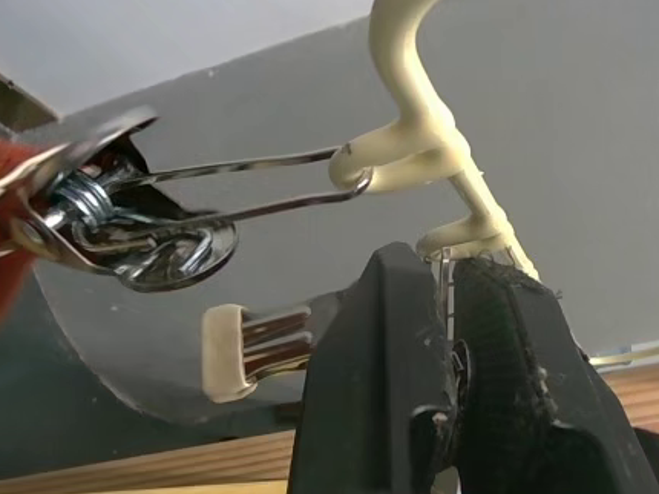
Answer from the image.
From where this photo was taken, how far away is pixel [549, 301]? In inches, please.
3.0
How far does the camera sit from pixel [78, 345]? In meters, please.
0.942
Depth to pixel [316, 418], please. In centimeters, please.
6.7
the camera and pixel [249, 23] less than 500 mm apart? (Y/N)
N
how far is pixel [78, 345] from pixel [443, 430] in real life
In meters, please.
0.968
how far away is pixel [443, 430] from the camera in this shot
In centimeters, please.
6.3
